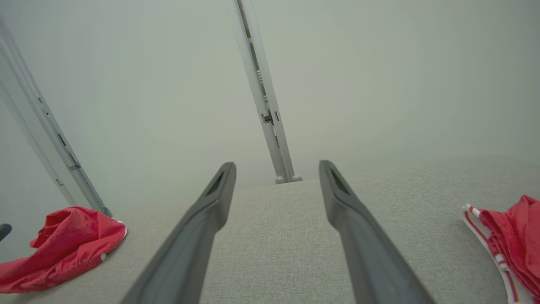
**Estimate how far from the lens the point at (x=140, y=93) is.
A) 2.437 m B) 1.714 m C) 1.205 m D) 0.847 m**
D

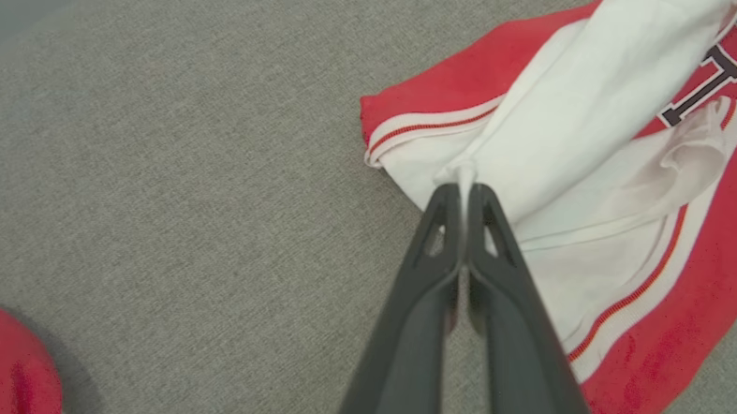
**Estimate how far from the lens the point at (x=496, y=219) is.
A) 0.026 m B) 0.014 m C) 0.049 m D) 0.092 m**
D

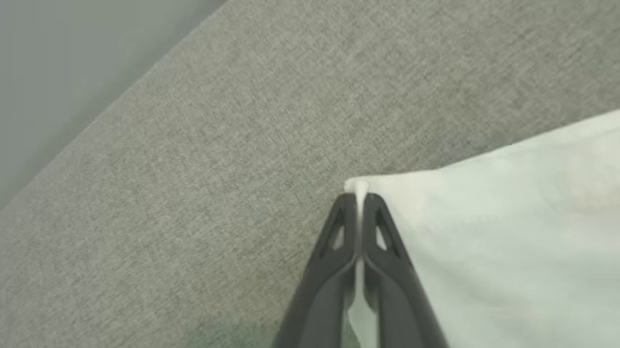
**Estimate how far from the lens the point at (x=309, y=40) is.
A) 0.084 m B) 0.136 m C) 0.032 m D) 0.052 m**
B

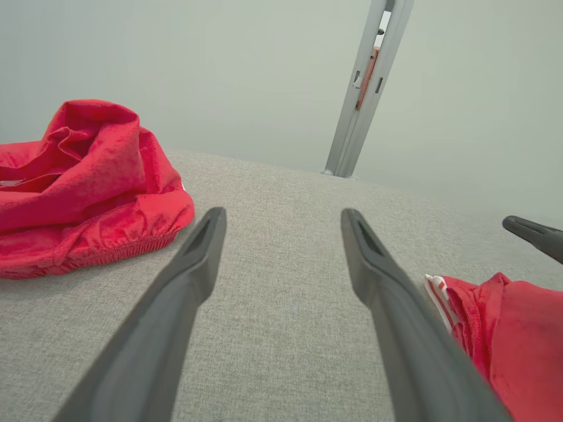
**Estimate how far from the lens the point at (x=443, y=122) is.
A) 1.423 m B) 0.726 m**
B

